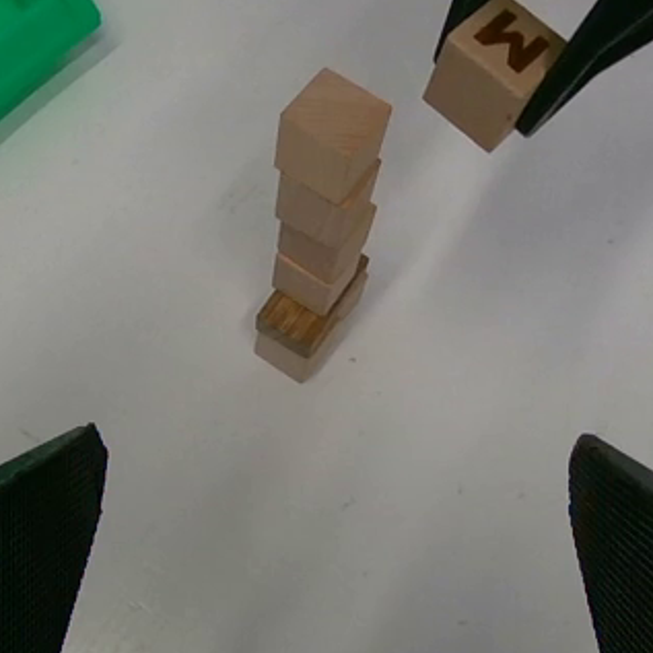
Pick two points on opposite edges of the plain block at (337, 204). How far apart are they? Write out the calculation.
Physical size ≈ 3.7 cm
Edge pixels: (279, 215), (370, 199)
Size in pixels = √((370 - 279)² + (215 - 199)²) = 92 px
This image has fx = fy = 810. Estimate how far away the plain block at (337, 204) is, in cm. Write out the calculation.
Distance from the camera = focal length · physical size / size in pixels = 810 · 3.7 / 92 = 32.6 cm
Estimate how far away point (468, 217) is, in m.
0.479
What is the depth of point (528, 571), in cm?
39.5
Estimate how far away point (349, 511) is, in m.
0.392
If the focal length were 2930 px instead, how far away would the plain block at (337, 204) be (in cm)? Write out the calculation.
Distance from the camera = focal length · physical size / size in pixels = 2930 · 3.7 / 92 = 117.8 cm
